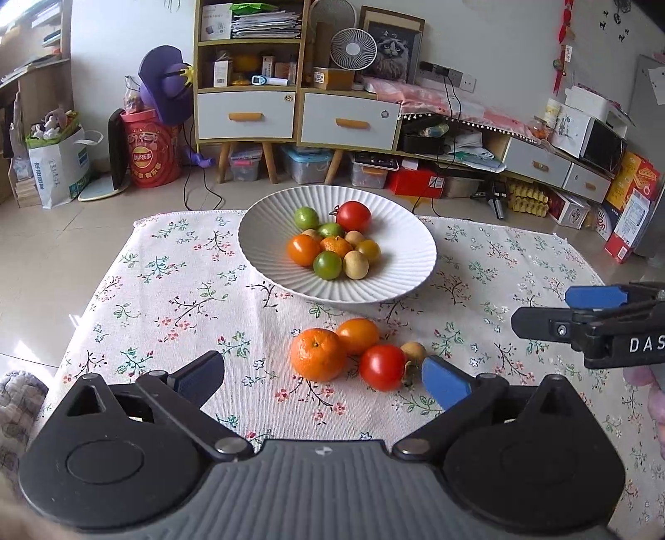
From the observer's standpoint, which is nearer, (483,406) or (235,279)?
(483,406)

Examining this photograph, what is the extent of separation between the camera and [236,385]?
0.22 metres

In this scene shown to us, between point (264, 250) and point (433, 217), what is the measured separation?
0.27 metres

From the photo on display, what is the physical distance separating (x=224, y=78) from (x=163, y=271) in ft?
3.06

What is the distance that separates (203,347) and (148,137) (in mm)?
1134

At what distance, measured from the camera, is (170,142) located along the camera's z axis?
1062 millimetres

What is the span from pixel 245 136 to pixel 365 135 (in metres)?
0.45

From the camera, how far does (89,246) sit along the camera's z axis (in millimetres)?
828

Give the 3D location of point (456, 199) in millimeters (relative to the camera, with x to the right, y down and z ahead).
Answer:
(616, -393, 1301)

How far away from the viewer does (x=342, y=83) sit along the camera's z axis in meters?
0.96

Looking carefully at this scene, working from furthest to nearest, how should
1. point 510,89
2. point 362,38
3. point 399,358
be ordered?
point 510,89 > point 362,38 > point 399,358

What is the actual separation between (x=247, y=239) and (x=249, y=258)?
0.117 ft

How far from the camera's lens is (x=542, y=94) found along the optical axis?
111.0 cm

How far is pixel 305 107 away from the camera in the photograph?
0.97 metres

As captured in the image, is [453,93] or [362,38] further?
[453,93]

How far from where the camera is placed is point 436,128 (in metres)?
1.03

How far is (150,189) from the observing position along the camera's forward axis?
1.11m

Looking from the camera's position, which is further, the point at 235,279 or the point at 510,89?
the point at 510,89

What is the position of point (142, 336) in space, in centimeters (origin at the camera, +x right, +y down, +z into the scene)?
(-16.4, 4.7, 24.3)

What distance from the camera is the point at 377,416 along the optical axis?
0.706 feet

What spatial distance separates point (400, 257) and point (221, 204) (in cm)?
88.8

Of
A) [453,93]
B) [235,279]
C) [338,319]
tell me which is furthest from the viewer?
[453,93]

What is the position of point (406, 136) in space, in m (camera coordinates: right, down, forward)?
(0.319, -0.567, 1.063)
